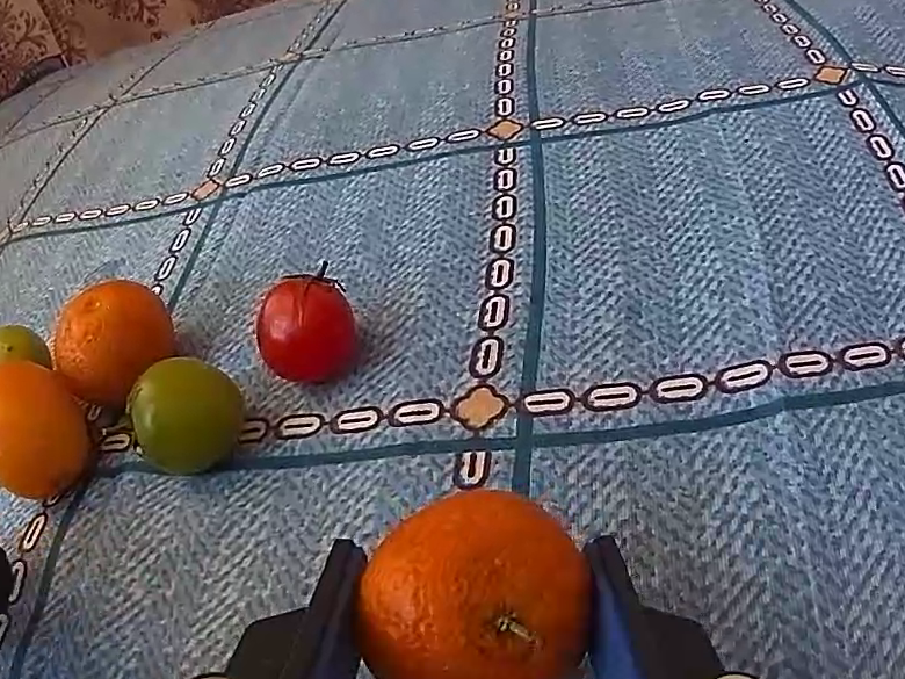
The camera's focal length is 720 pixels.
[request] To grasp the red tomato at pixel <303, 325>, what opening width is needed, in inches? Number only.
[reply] 1.0
